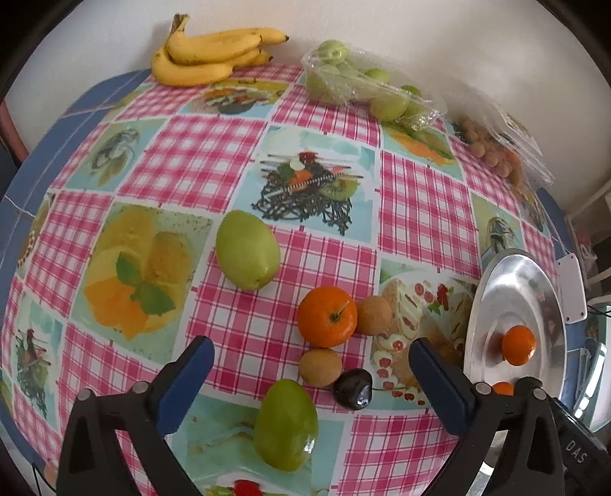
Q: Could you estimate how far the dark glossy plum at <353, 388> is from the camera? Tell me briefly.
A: 5.0 in.
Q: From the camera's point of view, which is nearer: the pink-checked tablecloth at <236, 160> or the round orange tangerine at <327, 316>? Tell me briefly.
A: The round orange tangerine, by the look of it.
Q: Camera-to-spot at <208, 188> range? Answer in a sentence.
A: That's 7.1 in.
